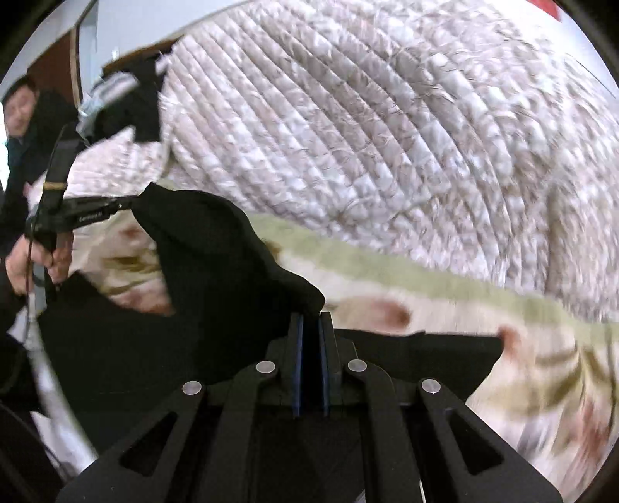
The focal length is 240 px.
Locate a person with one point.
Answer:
(19, 112)

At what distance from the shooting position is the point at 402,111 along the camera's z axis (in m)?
0.26

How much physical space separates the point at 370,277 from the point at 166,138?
554mm

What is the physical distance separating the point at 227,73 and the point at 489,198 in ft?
1.72

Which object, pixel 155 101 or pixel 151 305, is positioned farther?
pixel 155 101

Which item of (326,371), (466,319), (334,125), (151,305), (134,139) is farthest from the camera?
(134,139)

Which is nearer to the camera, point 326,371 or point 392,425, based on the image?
point 392,425

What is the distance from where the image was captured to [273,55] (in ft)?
0.99

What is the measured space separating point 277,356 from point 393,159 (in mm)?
313

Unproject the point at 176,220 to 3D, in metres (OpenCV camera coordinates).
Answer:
(-0.099, -0.030, 0.160)

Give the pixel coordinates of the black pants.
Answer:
[209,263]

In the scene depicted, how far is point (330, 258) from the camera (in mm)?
358

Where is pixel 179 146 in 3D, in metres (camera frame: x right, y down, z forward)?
(-0.307, -0.271, 0.465)

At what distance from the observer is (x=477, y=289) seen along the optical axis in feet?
0.92

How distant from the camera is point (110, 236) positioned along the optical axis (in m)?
0.37

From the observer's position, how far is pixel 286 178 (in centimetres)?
40.9

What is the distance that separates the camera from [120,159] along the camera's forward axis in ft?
1.31

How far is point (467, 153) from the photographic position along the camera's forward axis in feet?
0.75

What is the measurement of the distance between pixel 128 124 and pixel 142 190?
0.629 feet
